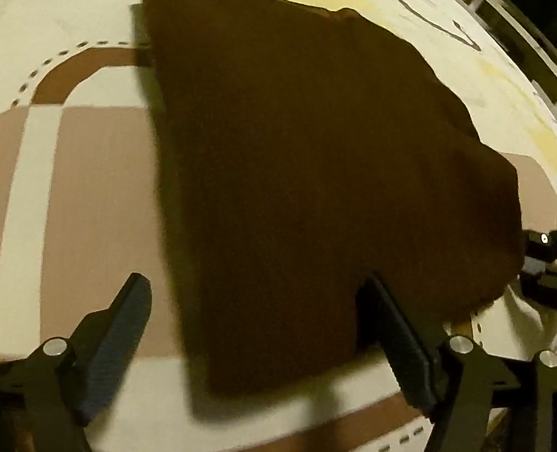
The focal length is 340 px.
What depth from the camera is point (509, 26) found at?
4.394ft

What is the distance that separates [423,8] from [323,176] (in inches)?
23.26

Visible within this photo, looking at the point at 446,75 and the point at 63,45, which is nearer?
the point at 63,45

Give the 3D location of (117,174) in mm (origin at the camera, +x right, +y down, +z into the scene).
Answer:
(-68, -21, 130)

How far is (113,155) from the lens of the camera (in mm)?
133

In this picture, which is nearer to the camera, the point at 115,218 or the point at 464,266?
the point at 115,218

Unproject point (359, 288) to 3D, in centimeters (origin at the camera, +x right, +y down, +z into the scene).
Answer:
(2.8, 2.2, 11.5)

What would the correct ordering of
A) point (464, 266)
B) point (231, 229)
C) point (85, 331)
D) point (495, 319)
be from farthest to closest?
point (495, 319) > point (464, 266) > point (231, 229) > point (85, 331)

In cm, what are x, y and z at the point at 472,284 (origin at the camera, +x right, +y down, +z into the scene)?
(9.5, 3.1, 14.5)

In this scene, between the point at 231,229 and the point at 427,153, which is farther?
the point at 427,153

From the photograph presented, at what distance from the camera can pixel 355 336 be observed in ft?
0.36

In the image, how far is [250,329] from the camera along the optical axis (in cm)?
9.8

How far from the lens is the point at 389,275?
125 millimetres

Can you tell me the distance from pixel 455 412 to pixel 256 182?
92mm

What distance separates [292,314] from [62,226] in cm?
9.1

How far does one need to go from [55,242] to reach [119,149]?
51mm

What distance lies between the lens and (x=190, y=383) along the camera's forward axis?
106 millimetres

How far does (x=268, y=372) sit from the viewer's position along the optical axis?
0.312ft

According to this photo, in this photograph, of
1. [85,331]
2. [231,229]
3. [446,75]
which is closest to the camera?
[85,331]

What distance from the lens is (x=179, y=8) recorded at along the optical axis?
0.15m

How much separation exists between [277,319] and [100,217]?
77 millimetres

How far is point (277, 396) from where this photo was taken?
4.55 inches

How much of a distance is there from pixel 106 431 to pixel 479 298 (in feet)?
0.56
